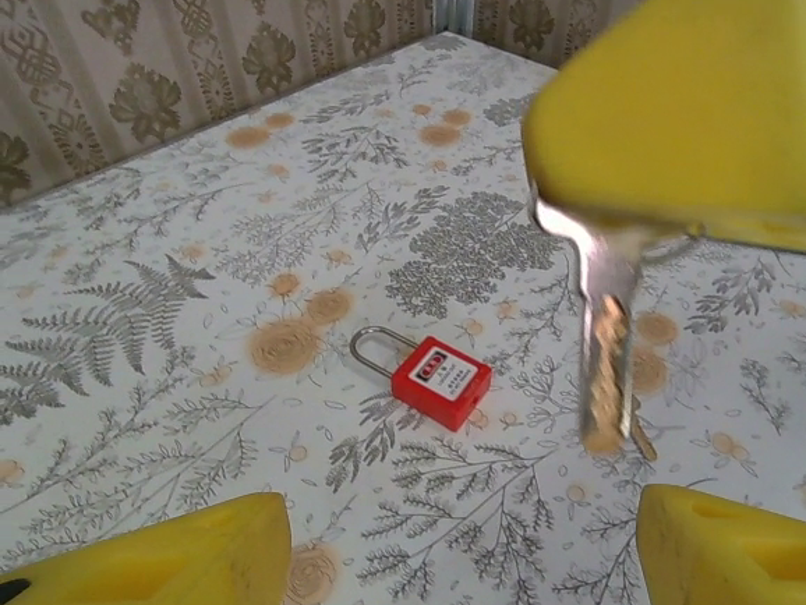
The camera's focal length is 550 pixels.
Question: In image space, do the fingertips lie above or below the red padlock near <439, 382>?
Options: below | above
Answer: below

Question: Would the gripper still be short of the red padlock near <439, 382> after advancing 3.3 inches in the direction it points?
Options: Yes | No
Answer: Yes

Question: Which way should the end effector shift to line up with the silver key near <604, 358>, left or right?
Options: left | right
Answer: right

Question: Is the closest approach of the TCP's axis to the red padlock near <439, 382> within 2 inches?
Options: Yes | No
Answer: No

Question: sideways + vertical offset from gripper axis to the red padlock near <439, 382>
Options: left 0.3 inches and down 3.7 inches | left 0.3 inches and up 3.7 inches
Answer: left 0.3 inches and down 3.7 inches

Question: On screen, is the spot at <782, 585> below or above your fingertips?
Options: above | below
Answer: below

